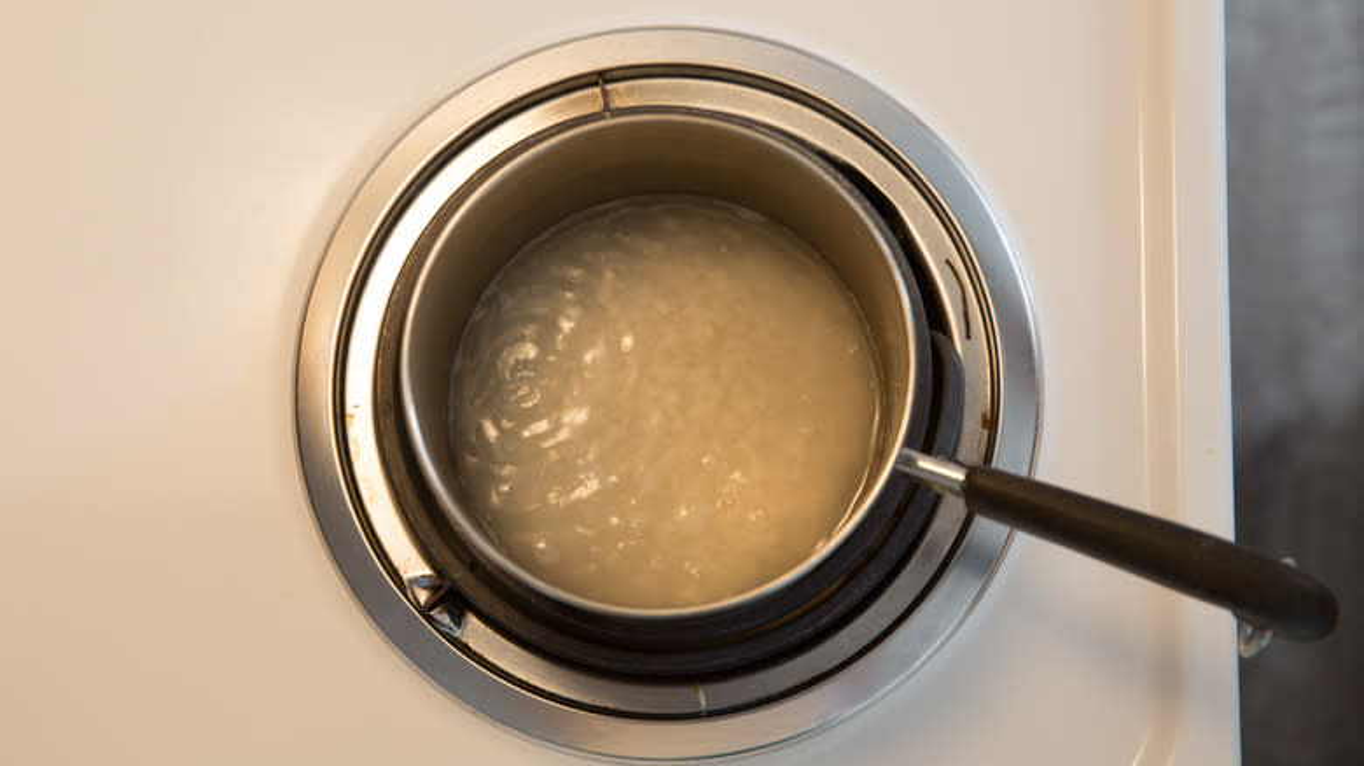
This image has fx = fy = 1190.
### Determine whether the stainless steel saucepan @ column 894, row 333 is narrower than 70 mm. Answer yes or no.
no

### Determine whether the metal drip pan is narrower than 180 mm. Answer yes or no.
no

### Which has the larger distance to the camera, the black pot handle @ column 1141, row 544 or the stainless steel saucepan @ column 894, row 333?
stainless steel saucepan

